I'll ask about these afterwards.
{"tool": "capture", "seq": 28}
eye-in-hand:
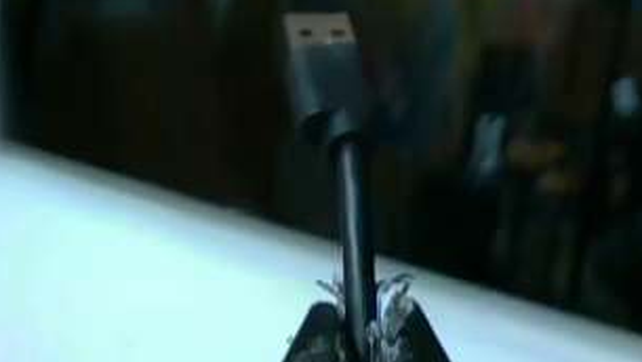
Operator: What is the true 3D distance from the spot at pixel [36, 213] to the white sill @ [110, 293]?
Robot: Straight line: 6.9 in.
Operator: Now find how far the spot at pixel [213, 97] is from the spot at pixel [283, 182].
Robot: It comes to 5.8 in.
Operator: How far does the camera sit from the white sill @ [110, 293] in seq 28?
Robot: 38.4 in or so.
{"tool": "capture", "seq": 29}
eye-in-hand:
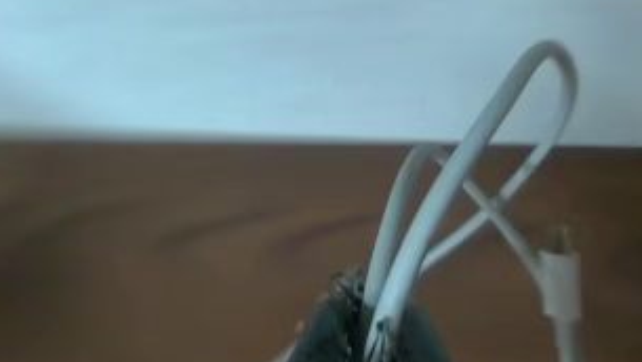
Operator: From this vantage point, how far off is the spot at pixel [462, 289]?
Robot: Around 18.2 in.
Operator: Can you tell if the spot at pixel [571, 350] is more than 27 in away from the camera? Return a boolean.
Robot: false
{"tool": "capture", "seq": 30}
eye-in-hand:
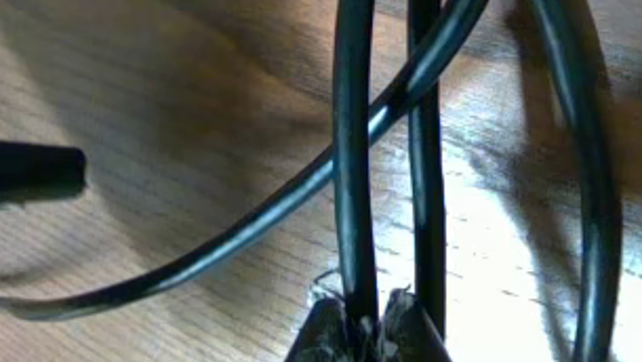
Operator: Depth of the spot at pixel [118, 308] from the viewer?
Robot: That's 7.5 in.
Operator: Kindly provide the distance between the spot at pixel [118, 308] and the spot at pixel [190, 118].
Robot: Best guess: 2.6 in.
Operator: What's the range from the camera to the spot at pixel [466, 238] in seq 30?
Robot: About 4.7 in from the camera.
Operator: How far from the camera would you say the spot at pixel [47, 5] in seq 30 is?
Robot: Its depth is about 6.8 in.
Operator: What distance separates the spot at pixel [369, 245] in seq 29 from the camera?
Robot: 19.7 in.
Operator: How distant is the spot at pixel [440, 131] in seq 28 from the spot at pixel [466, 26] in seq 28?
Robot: 4.7 in
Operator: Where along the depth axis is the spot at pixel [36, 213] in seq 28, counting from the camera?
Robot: Maybe 40.6 in.
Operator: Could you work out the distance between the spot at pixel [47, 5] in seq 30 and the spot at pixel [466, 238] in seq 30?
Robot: Somewhere around 4.8 in.
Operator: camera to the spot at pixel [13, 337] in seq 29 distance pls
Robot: Somewhere near 21.1 in.
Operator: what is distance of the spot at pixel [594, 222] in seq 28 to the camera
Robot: It's roughly 27.1 in from the lens.
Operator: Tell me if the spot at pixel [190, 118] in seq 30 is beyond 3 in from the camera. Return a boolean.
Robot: true
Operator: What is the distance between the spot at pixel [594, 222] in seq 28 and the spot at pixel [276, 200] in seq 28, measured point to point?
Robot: 15.0 in
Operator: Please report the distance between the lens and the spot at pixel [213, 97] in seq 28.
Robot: The camera is 35.2 in from the spot at pixel [213, 97] in seq 28.
